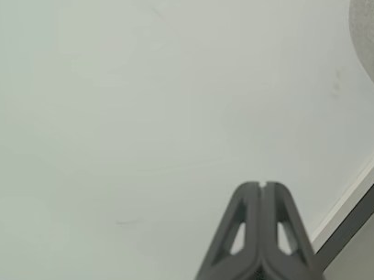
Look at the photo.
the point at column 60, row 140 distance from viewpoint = 681 millimeters.
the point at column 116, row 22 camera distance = 606 millimeters.
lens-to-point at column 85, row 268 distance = 787 millimeters.
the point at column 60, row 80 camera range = 641 millimeters.
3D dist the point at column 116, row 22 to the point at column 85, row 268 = 420 millimeters.
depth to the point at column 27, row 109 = 658 millimeters.
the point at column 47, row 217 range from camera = 741 millimeters.
